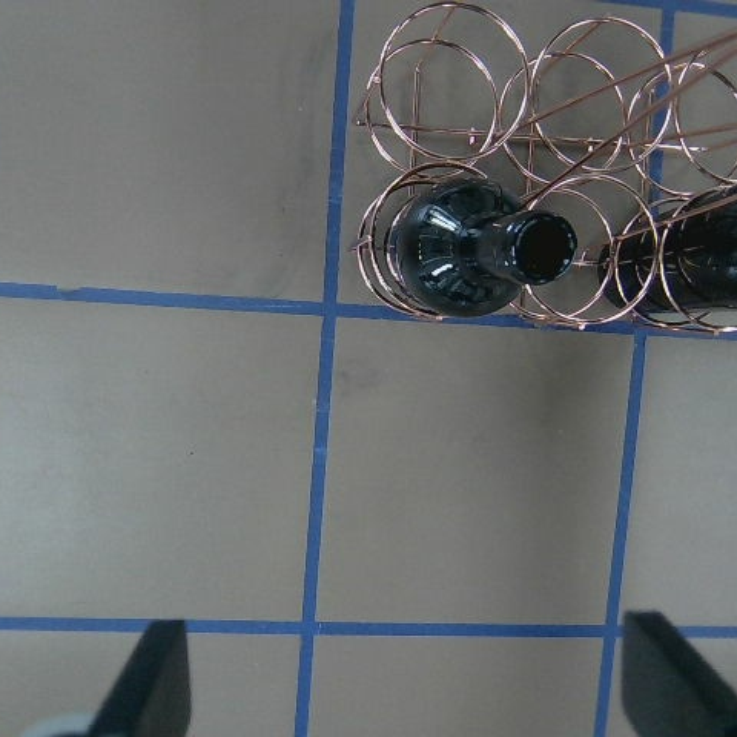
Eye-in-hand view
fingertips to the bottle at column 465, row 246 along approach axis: 7 in
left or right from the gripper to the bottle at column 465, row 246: right
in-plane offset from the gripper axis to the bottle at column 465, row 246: 2 in right, 4 in up
